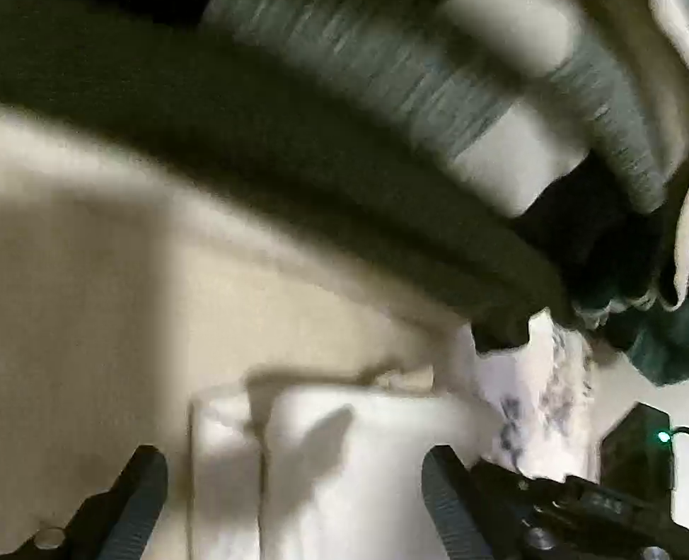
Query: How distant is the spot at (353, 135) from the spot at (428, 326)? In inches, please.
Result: 7.0 inches
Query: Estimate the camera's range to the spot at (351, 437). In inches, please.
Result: 8.1 inches
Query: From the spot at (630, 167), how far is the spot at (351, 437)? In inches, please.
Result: 6.8 inches
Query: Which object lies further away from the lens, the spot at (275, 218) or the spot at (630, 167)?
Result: The spot at (275, 218)
